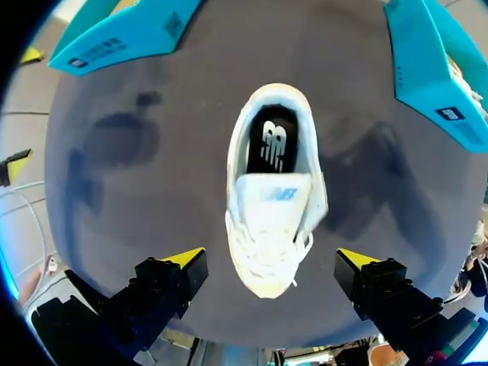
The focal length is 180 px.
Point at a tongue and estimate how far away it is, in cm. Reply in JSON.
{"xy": [273, 198], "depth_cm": 15.5}
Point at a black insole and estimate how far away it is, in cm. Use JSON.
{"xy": [273, 128], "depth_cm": 20.4}
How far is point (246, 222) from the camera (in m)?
0.17
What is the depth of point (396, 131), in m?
0.26
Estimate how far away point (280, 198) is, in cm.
15.6
